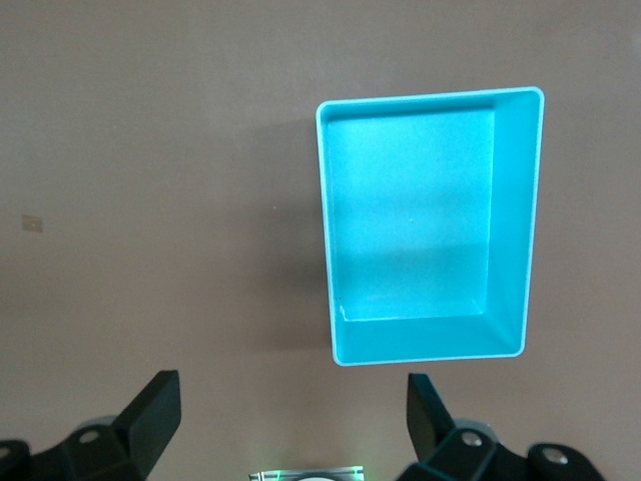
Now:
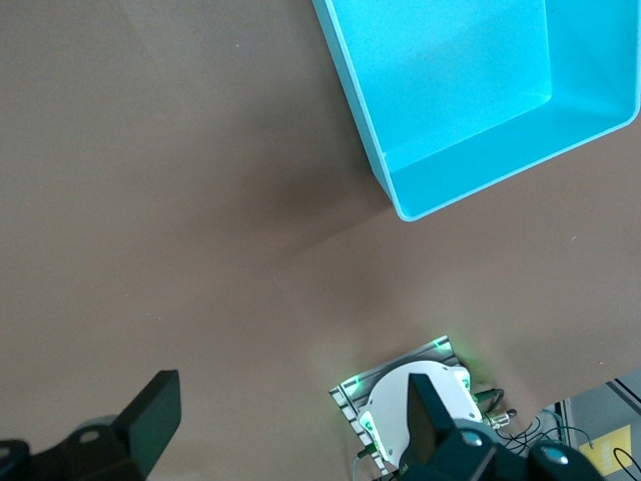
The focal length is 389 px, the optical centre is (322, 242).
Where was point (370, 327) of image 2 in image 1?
[301, 433]
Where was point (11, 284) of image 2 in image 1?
[64, 298]
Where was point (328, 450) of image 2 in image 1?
out of view
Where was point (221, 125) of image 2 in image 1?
[245, 250]
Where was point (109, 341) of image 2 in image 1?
[105, 363]
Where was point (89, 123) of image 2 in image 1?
[163, 220]
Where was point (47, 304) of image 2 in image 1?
[78, 320]
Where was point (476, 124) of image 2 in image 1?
[423, 311]
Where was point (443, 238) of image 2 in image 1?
[378, 385]
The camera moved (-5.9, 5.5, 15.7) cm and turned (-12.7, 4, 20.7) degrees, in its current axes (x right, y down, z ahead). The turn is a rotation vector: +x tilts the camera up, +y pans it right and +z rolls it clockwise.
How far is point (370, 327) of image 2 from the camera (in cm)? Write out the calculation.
In image 1: (301, 433)
Lens distortion: small
Without the rotation = (301, 433) rotated by (12.7, -4, -20.7) degrees = (326, 337)
Parallax in x = 326 - 370 = -44 px
Pixels from centre = 326 - 322 = 4 px
Depth = (focal length * move right - pixels from centre * move ahead) / parallax = (389 * (-5.9) - 4 * 15.7) / (-44) = (-2295.1 - 62.8) / (-44) = -2357.9 / (-44) = 53.6 cm
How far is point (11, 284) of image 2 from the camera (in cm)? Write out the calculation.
In image 1: (64, 298)
Lens distortion: small
Without the rotation = (64, 298) rotated by (12.7, -4, -20.7) degrees = (55, 307)
Parallax in x = 55 - 11 = 44 px
Pixels from centre = 55 - 322 = -267 px
Depth = (focal length * move right - pixels from centre * move ahead) / parallax = (389 * (-5.9) - (-267) * 15.7) / 44 = (-2295.1 - (-4191.9)) / 44 = 1896.8 / 44 = 43.1 cm
